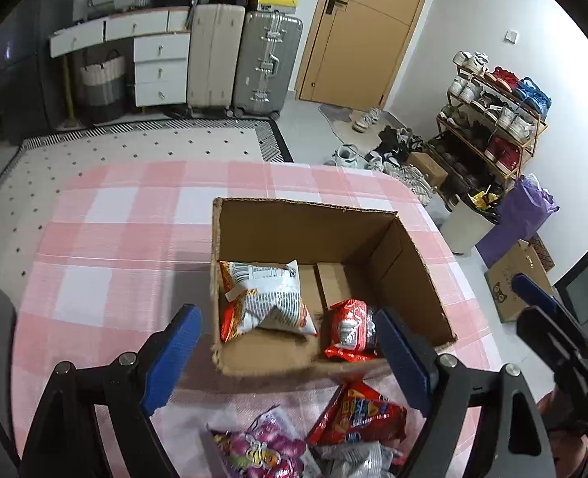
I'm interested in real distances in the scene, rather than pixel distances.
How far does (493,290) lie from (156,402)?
2.040 meters

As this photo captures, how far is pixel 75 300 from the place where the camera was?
0.814 feet

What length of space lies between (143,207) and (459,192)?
7.301ft

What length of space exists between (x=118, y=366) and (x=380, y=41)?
10.485ft

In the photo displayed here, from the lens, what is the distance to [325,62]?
222.1cm

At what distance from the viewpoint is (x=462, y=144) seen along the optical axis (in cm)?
188.5

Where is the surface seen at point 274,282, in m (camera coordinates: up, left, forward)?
(-0.045, 0.020, 0.259)

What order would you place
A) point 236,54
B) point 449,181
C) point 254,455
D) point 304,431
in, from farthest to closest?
point 449,181
point 236,54
point 304,431
point 254,455

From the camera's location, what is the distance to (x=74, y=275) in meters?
0.270

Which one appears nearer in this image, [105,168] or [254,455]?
[254,455]

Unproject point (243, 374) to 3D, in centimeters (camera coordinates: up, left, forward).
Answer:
(-9.2, 3.4, 15.1)

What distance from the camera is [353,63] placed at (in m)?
2.275

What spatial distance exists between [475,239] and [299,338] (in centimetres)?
170.3

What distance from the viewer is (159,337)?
0.285 feet

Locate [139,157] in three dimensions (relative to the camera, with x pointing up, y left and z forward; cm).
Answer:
(54.8, 102.3, 137.9)

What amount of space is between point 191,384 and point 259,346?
92mm

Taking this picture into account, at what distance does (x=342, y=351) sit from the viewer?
0.869 ft

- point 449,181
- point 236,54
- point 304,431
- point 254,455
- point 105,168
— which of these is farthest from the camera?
point 449,181

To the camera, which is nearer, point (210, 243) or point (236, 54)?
point (210, 243)

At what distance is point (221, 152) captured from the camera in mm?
1566

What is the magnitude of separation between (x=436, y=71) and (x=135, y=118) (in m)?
3.091

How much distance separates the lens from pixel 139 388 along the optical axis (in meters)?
0.060

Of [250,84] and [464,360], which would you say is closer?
[464,360]
